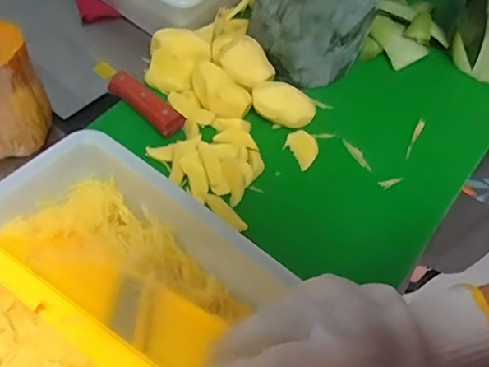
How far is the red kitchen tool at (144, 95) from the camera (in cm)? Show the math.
Edges: (97, 64), (179, 130)
Actual size across the view ≈ 13.4 cm
Size in pixels = sqrt((179 - 97)^2 + (130 - 64)^2) = 105 px
Focal length ≈ 490 px
Depth = focal length * actual size / size in pixels = 490 * 13.4 / 105 = 62.5 cm
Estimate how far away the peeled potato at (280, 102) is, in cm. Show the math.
Edges: (253, 89), (312, 120)
Actual size across the view ≈ 8.4 cm
Size in pixels = sqrt((312 - 253)^2 + (120 - 89)^2) = 67 px
Depth = focal length * actual size / size in pixels = 490 * 8.4 / 67 = 61.4 cm
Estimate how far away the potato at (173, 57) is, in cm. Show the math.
Edges: (149, 60), (210, 60)
Actual size across the view ≈ 8.0 cm
Size in pixels = 210 - 149 = 61 px
Depth = focal length * actual size / size in pixels = 490 * 8.0 / 61 = 64.3 cm
